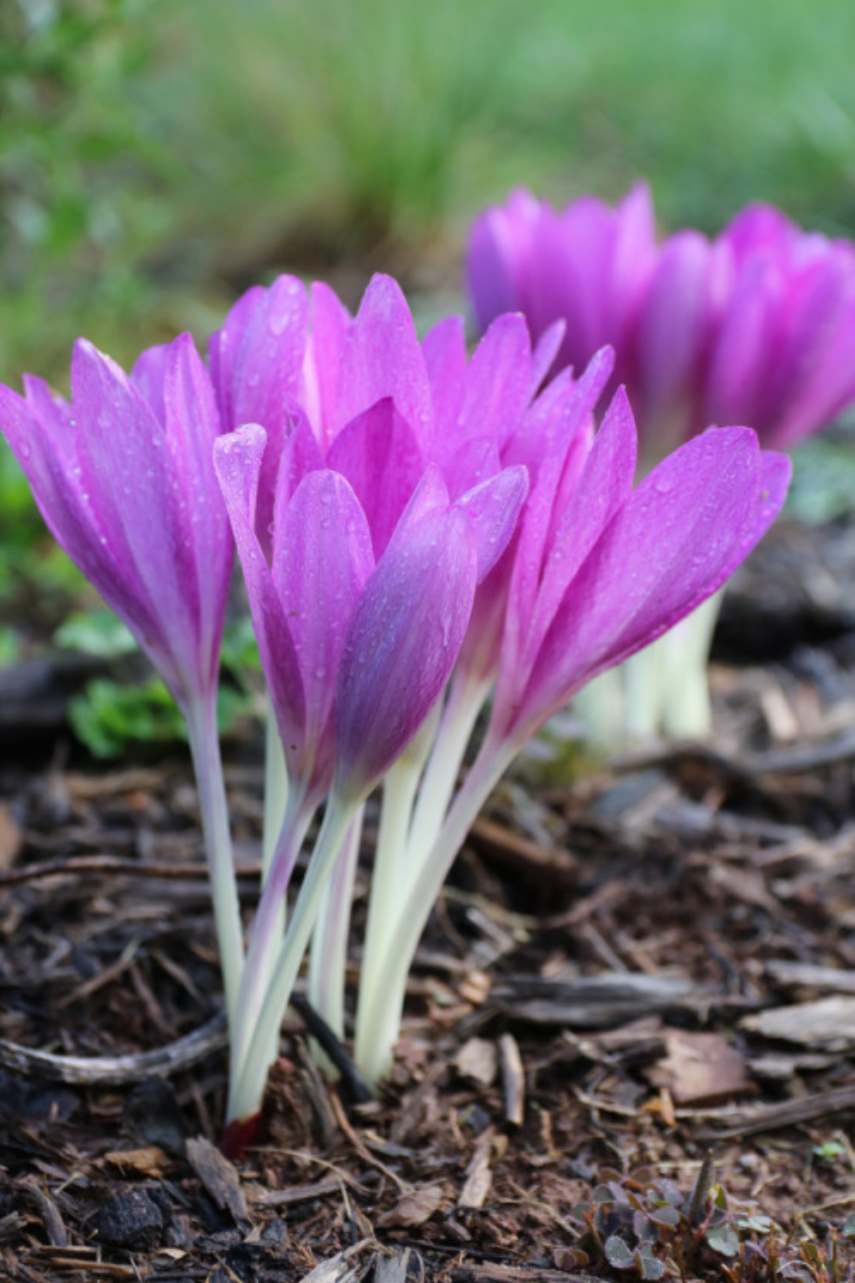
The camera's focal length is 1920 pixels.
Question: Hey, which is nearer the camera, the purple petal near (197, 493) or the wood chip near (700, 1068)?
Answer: Should be the purple petal.

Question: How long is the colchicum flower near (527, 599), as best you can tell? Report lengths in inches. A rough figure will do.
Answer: My estimate is 6 in.

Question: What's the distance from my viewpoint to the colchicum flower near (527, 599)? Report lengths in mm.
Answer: Estimated at 362 mm.

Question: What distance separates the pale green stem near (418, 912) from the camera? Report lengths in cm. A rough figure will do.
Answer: It's roughly 38 cm from the lens.

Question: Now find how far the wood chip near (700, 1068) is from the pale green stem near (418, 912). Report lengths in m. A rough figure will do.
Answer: ~0.10 m

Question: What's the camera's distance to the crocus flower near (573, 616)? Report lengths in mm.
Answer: Looks like 363 mm.

